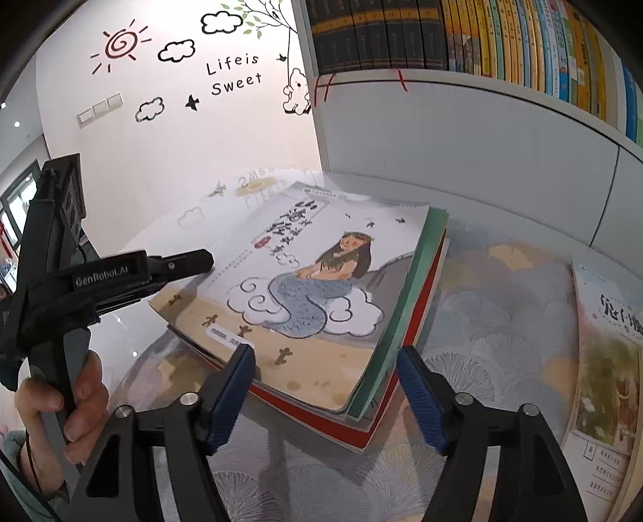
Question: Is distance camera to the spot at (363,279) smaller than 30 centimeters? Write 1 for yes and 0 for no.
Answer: 1

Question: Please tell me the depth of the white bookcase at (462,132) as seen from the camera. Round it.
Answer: 25 centimeters.

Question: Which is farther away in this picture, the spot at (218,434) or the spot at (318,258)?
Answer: The spot at (318,258).

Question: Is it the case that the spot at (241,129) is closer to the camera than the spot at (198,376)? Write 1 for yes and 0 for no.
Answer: 0

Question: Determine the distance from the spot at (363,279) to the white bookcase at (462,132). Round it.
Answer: 27 centimeters.

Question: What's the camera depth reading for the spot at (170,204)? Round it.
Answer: 114 centimeters.

